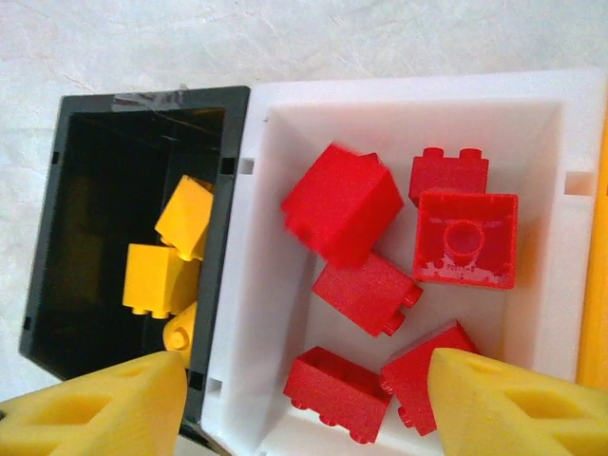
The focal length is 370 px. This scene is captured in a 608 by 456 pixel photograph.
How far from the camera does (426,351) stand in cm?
15.9

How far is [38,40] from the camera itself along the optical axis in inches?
13.75

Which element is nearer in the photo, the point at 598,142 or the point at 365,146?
the point at 598,142

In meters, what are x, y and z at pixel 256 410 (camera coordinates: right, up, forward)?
(-0.019, -0.083, 0.170)

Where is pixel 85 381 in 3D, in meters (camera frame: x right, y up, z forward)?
(-0.043, -0.030, 0.073)

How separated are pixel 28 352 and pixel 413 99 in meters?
0.222

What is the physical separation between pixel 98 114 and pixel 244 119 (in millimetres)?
91

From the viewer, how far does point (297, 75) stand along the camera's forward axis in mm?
236

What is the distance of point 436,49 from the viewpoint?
0.203 m

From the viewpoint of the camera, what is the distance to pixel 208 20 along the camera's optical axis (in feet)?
0.884

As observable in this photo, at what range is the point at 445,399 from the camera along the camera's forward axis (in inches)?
3.28

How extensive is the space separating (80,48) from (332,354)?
332mm

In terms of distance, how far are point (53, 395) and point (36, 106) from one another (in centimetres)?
36.5

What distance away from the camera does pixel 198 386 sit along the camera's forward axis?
0.150 metres

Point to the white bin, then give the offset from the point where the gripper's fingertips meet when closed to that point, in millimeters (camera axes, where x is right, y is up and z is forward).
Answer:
(237, 313), offset (-26, 2, 55)

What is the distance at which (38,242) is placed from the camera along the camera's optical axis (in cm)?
19.8

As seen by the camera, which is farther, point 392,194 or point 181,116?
point 181,116

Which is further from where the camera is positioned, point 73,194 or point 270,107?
point 73,194

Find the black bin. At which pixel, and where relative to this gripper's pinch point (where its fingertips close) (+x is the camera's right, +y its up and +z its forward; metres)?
(43,237), offset (-0.138, 0.030, 0.104)
